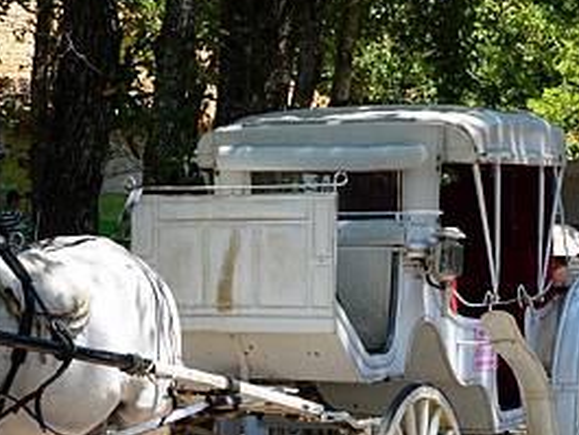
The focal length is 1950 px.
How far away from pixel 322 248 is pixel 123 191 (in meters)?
27.4

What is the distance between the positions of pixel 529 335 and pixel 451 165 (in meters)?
1.35

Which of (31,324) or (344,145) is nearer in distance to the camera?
(31,324)

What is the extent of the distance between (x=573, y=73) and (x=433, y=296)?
37.8m

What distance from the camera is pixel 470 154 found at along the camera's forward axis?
11.0 metres

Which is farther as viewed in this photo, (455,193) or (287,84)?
(287,84)

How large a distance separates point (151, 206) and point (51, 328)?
1887 millimetres

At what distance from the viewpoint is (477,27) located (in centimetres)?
2721

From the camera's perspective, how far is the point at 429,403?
10172mm

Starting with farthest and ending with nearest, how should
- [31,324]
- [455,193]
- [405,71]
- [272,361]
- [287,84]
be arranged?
[405,71], [287,84], [455,193], [272,361], [31,324]

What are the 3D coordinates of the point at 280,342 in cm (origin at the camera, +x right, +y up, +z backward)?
(-4, -63, -983)

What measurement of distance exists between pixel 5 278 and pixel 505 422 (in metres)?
4.42

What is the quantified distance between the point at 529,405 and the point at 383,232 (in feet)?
4.91

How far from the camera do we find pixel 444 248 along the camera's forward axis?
1072 cm

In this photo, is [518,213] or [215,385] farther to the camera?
[518,213]

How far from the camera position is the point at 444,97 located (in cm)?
2494

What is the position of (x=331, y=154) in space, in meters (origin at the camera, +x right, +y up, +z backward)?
(0.23, 0.35, -10.88)

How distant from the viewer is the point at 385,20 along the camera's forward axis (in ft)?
89.0

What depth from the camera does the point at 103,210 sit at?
34.2m

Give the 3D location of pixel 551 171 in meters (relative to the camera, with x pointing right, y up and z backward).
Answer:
(1.66, 0.29, -12.47)

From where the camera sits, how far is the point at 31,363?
8159mm

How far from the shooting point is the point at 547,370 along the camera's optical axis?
12.3m

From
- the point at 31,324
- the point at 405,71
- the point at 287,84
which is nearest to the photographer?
the point at 31,324
